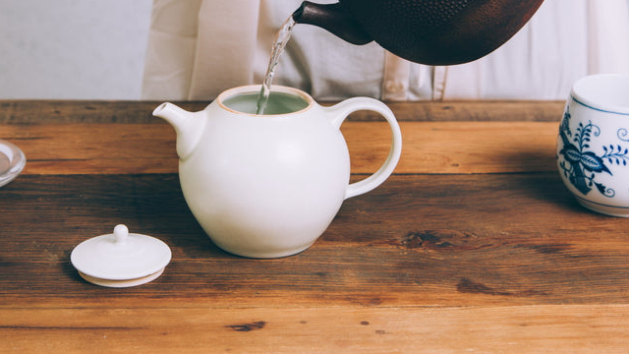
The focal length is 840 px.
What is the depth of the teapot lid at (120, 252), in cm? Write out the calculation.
Opposite edges: (70, 255), (171, 255)
True span: about 8.6 cm
Span in the image = 171 - 70 = 101 px
Depth = focal length * true span / span in the image = 840 * 8.6 / 101 = 71.5 cm
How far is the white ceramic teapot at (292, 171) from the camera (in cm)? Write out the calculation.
Opposite edges: (153, 115), (393, 115)
True span: about 20.4 cm
Span in the image = 393 - 153 = 240 px
Depth = focal length * true span / span in the image = 840 * 20.4 / 240 = 71.4 cm
